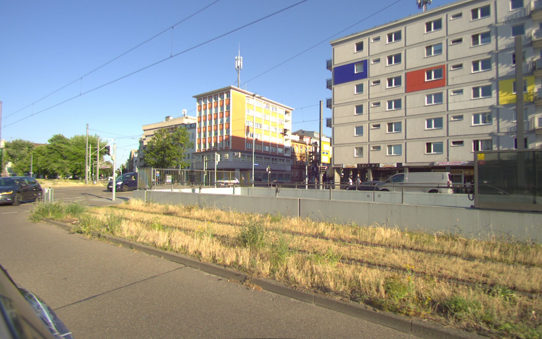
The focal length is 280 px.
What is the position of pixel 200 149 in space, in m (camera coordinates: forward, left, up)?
(73.21, 17.36, 4.93)

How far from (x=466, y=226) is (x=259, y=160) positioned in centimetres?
6838

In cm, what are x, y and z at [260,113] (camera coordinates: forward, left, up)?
(7525, 167, 1428)

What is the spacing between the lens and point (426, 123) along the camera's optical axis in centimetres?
3321

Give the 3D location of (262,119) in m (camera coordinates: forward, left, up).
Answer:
(75.74, 1.10, 12.77)

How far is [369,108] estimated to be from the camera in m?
37.1

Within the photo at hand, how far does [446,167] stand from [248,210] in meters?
32.6

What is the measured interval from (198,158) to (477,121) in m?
58.5

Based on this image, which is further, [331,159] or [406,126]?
[331,159]

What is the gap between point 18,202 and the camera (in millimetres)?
14374

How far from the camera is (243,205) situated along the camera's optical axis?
10.2 meters

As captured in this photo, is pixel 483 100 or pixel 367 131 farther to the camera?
pixel 367 131

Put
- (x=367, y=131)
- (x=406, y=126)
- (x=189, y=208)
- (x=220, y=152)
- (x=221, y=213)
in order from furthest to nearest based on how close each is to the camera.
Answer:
(x=220, y=152), (x=367, y=131), (x=406, y=126), (x=189, y=208), (x=221, y=213)

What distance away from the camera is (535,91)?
89.8 ft

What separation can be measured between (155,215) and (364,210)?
7.31 meters

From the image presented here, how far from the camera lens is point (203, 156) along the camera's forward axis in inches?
2800

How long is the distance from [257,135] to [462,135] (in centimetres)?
4969

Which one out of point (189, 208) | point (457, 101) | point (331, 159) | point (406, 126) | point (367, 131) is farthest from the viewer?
point (331, 159)

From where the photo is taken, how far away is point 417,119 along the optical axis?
33.6m

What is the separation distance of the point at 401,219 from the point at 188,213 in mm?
7363

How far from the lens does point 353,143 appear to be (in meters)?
38.4

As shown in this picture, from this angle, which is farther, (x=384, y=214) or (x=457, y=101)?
(x=457, y=101)

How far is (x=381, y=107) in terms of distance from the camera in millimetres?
36195
